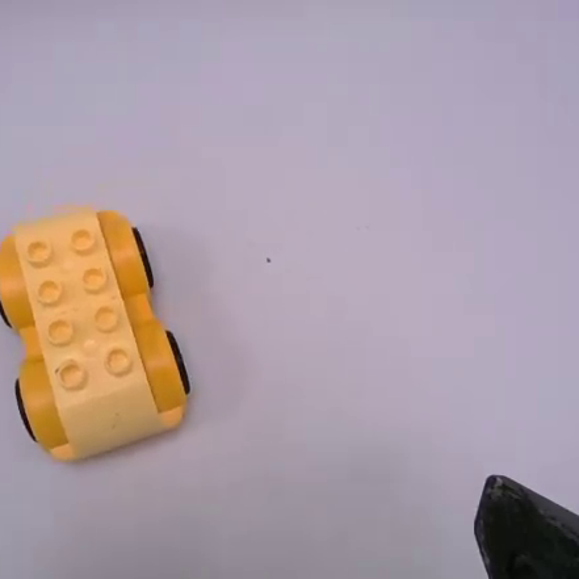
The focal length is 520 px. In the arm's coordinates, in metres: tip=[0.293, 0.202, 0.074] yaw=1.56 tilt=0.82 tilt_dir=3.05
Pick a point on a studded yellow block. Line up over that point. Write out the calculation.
Studded yellow block: at (104, 384)
Where the gripper would land: (203, 512)
Offset right in the image ≈ -0.035 m
Offset up in the image ≈ 0.041 m
Image right, in the arm's axes = (cos(yaw), sin(yaw)) = (cos(1.56), sin(1.56)) = (0.011, 1.000)
Image up, in the arm's axes = (-sin(yaw), cos(yaw)) = (-1.000, 0.011)
Move = offset right * image right + offset up * image up = -0.035 * (0.011, 1.000) + 0.041 * (-1.000, 0.011) = (-0.041, -0.035) m
Goal = tip + move = (0.293, 0.202) + (-0.041, -0.035) = (0.252, 0.167) m
Distance to move = sqrt((-0.041)^2 + (-0.035)^2) = 0.054 m
Lined up to begin with (within 0.02 m)? 0.054 >= 0.02, so no
